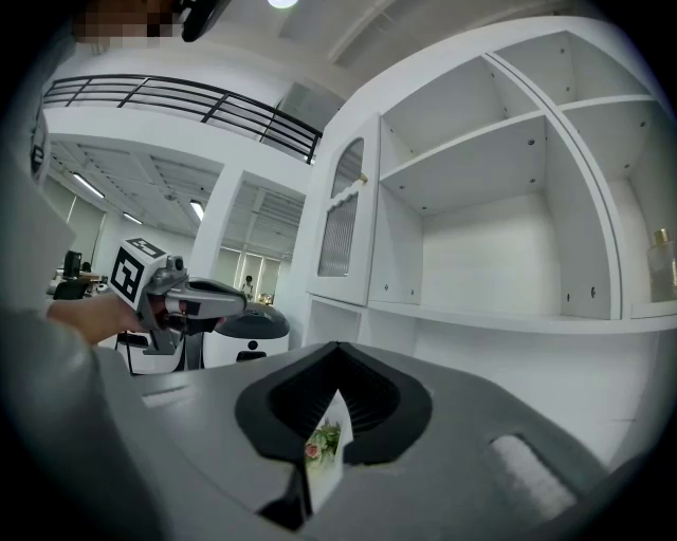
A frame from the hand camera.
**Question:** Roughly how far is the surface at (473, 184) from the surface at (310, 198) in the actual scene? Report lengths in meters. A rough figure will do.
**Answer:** 1.49

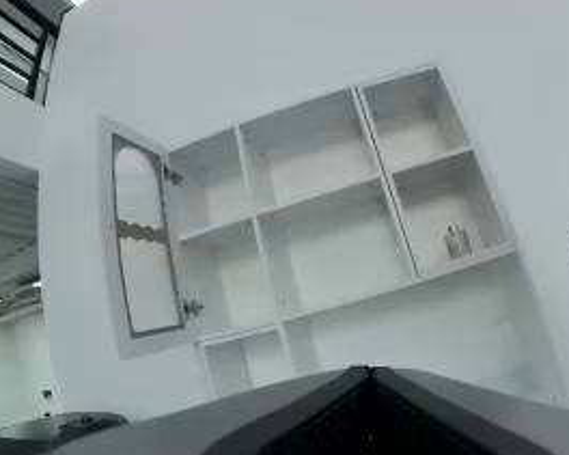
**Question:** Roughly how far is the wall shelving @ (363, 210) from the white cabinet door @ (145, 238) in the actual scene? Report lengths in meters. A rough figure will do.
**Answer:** 0.70

